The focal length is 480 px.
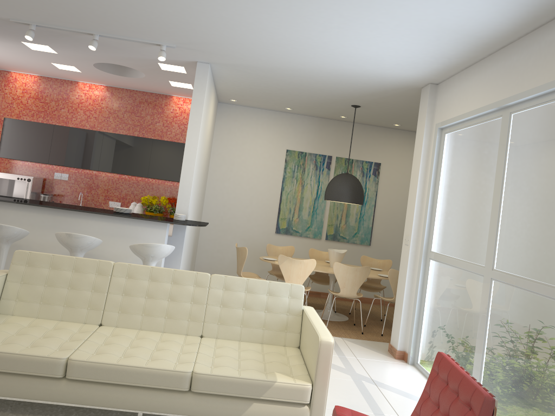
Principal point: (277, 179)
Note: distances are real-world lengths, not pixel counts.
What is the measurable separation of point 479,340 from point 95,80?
6947 mm

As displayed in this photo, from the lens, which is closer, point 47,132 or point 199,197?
point 199,197

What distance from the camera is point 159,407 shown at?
303 cm

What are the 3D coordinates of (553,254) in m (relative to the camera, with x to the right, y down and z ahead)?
(1.88, 0.51, 3.27)

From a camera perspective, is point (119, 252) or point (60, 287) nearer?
point (60, 287)

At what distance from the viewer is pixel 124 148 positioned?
800 cm

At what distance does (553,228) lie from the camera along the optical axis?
3312 mm

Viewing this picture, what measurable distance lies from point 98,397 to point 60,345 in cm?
47

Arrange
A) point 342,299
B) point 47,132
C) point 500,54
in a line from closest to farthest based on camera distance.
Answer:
point 500,54, point 47,132, point 342,299

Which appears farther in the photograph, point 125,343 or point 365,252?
point 365,252

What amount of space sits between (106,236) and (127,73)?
3236 millimetres

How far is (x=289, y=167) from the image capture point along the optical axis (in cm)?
854

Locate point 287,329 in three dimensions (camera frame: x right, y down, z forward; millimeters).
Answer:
(81, 1206, 3871)

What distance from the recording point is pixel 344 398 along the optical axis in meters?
4.08

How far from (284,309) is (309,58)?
2768 millimetres

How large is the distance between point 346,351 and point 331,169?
383 centimetres

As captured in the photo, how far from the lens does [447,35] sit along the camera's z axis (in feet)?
13.5

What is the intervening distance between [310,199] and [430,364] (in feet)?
13.4

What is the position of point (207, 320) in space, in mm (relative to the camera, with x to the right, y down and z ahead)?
(-558, 1120, 3816)

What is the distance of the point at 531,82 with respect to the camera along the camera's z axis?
370cm

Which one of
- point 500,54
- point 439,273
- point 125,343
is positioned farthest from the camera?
point 439,273

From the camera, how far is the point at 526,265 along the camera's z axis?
355 centimetres

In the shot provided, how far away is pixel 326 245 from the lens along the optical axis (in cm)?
857
